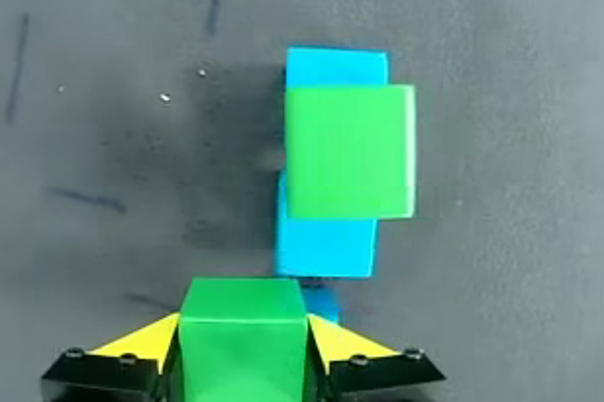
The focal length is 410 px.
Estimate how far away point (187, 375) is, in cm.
9.6
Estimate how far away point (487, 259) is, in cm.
14.5
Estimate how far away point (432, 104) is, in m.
0.143
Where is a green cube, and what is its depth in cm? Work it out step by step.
Position in the image: (348, 134)
Edge pixels: (351, 87), (351, 218)
Size in pixels = 218 − 87 = 131 px
True size ≈ 3.0 cm
Distance = focal length × true size / size in pixels = 410 × 3.0 / 131 = 9.4 cm
